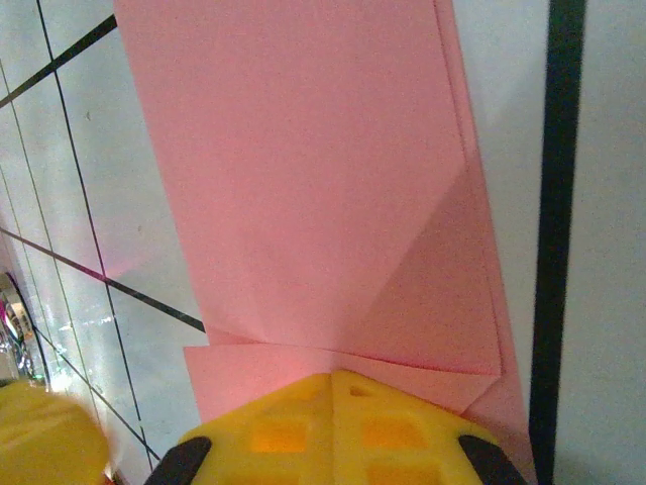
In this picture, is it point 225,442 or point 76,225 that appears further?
point 76,225

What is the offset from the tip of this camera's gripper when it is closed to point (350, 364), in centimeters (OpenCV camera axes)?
(0.4, -0.8, -0.5)

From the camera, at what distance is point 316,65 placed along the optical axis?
0.245 feet

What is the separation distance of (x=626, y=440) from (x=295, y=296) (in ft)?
0.215

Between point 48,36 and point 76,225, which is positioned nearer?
point 48,36

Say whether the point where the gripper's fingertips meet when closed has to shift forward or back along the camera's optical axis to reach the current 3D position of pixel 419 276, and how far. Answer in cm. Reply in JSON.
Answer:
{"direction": "back", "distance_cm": 2.2}

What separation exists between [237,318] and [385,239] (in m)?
0.061

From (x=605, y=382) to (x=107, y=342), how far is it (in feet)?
0.790

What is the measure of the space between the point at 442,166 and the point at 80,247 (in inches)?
8.51

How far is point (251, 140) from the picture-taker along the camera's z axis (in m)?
0.093

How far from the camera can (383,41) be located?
0.064m

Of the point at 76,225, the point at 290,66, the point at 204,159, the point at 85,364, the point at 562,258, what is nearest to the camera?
the point at 562,258

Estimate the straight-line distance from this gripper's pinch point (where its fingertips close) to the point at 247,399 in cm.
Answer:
4.1

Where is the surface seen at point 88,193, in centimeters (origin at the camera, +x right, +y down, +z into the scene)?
(-10.9, -2.5, 18.4)

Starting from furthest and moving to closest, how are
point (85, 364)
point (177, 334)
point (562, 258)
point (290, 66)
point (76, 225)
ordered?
point (85, 364) → point (76, 225) → point (177, 334) → point (290, 66) → point (562, 258)

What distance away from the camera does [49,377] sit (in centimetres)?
42.3

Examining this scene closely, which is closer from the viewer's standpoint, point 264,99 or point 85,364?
point 264,99

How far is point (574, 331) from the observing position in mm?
55

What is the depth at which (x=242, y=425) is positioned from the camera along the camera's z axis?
6.8cm

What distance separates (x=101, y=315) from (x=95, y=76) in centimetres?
13.3

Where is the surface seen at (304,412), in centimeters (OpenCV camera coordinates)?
(-0.3, 3.0, 7.1)

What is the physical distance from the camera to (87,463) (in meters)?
0.092

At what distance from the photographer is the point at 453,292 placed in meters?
0.067

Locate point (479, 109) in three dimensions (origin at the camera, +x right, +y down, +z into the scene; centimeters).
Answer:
(2.2, -2.0, 5.7)

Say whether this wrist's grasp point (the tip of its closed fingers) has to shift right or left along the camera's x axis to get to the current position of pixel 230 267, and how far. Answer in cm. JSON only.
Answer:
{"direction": "left", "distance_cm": 2.8}

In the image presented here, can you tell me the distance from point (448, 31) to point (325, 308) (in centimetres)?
5.8

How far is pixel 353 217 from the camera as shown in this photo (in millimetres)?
78
